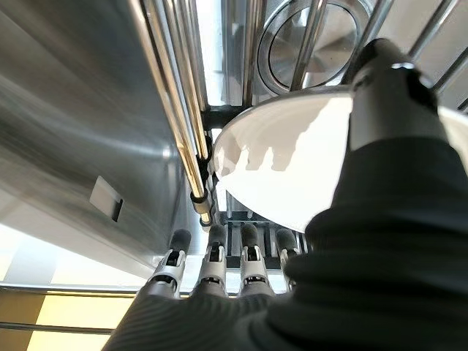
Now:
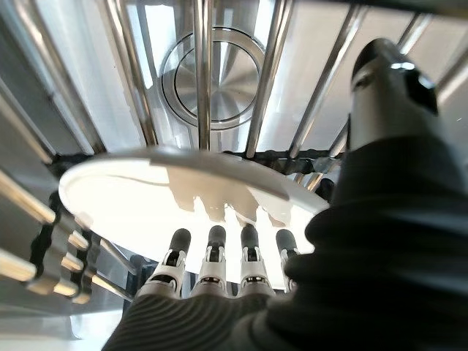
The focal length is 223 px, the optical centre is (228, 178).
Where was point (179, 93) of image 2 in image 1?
[271, 62]
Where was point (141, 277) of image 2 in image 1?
[231, 229]
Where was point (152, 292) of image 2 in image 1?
on the gripper
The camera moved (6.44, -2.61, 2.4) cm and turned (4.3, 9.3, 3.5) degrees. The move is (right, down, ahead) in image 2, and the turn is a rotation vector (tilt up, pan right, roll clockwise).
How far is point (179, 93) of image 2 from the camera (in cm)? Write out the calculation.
Same point in image 1: (271, 62)
Lens distortion: small
Without the rotation = (271, 62) rotated by (-4.3, -9.3, -3.5) degrees = (227, 83)
Shift in x = 227 - 179 = 48 px
Pixels from centre = 227 - 228 = -1 px
Depth = (focal length * move right - pixels from centre * move ahead) / shift = (223 * 6.44 - (-1) * 2.4) / 48 = (1436.12 - (-2.4)) / 48 = 1438.52 / 48 = 30.0 cm
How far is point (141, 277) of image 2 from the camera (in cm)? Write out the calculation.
Same point in image 1: (231, 229)
Lens distortion: small
Without the rotation = (231, 229) rotated by (-4.3, -9.3, -3.5) degrees = (198, 248)
Shift in x = 198 - 141 = 57 px
Pixels from centre = 198 - 228 = -30 px
Depth = (focal length * move right - pixels from centre * move ahead) / shift = (223 * 6.44 - (-30) * 2.4) / 57 = (1436.12 - (-72)) / 57 = 1508.12 / 57 = 26.5 cm
